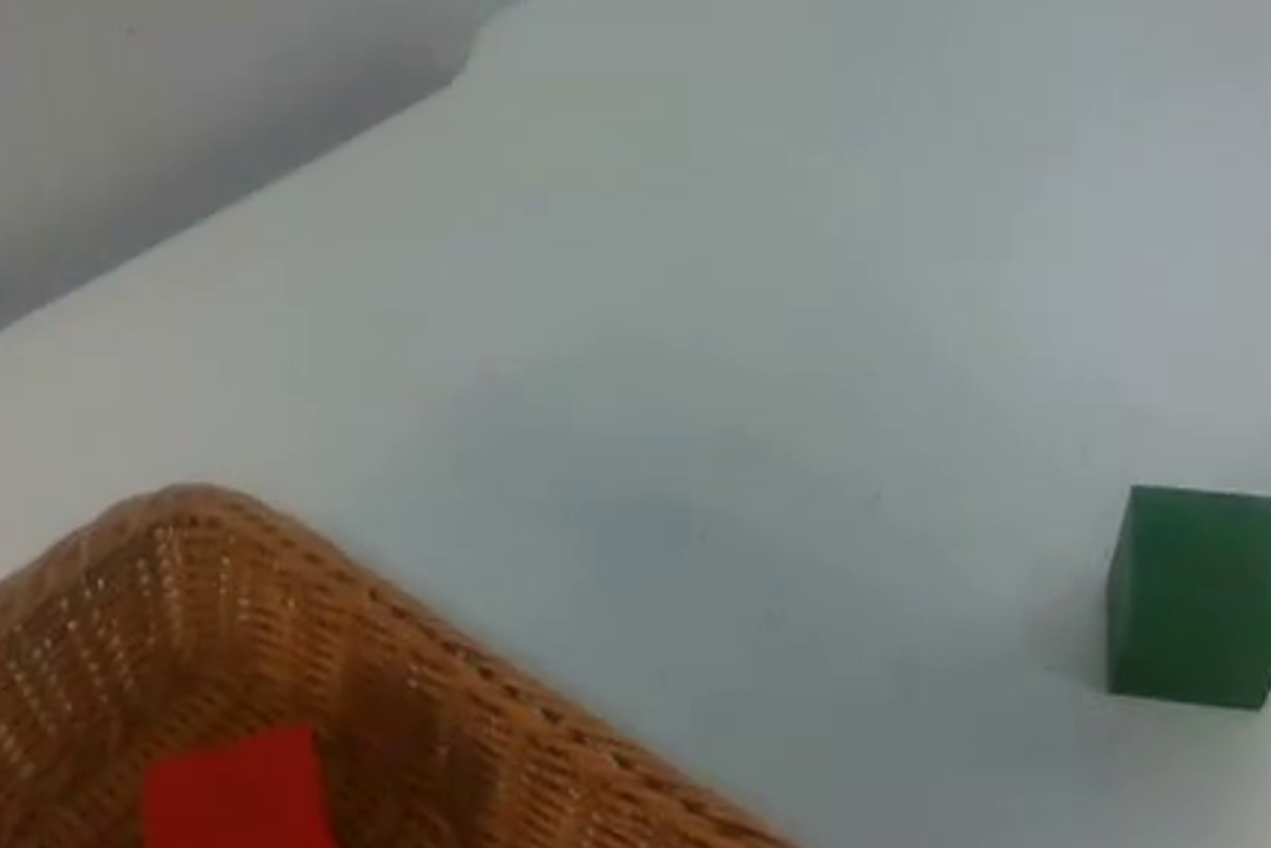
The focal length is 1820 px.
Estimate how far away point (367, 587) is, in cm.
54.9
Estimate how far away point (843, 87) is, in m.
0.832
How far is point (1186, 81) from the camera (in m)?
0.825
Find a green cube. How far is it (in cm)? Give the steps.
Location: (1201, 599)
Opposite edges: (1193, 701), (1212, 491)
Size in pixels = sqrt((1212 - 1193)**2 + (701 - 491)**2) = 211 px
Physical size ~ 6.7 cm
Depth = focal length * physical size / size in pixels = 1820 * 6.7 / 211 = 57.8 cm
